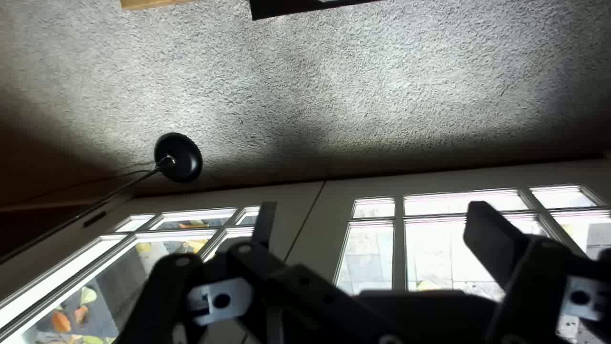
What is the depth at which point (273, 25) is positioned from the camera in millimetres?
1193

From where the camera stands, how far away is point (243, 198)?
1.33 metres

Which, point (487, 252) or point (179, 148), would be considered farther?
point (179, 148)

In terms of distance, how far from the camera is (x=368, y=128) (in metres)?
1.25

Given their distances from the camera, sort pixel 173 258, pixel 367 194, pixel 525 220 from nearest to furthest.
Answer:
pixel 173 258, pixel 525 220, pixel 367 194

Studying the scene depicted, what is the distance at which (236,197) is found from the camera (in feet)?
4.43

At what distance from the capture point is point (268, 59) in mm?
1244

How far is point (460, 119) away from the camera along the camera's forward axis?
1.17 m

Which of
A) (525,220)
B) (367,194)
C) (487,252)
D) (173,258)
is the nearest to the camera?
(173,258)

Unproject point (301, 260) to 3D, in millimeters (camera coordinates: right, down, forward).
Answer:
(-15, 206, 840)

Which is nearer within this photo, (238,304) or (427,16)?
(238,304)

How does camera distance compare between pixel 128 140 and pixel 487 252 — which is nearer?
pixel 487 252

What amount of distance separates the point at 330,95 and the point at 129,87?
83.7cm

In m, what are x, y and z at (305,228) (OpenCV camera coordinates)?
(-0.007, 0.153, 0.989)

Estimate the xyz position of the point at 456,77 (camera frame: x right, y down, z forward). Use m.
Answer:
(0.474, -0.309, 1.121)

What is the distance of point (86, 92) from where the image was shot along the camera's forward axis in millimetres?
1504

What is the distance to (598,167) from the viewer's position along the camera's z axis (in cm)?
101.8

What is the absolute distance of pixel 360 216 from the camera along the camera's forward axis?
102.8cm

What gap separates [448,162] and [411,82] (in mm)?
312

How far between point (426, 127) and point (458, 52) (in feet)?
0.84

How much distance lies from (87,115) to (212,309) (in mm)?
1750

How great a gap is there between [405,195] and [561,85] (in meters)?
0.57

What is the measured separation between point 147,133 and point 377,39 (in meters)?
1.02
